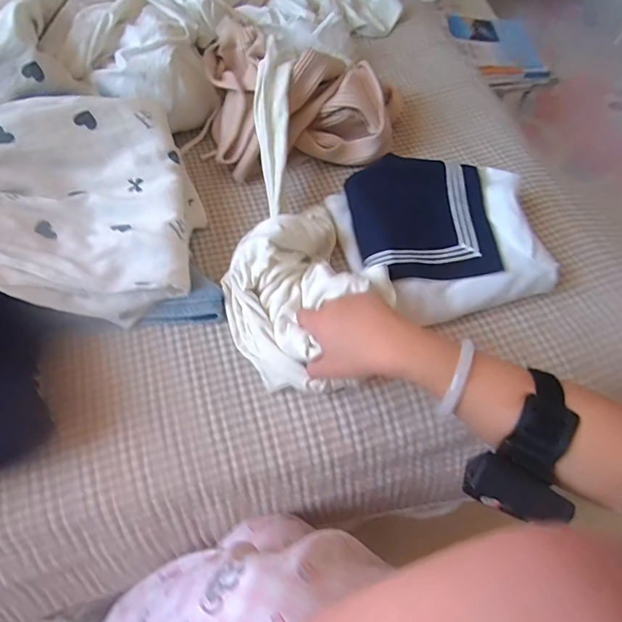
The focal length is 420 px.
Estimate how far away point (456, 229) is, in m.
0.52
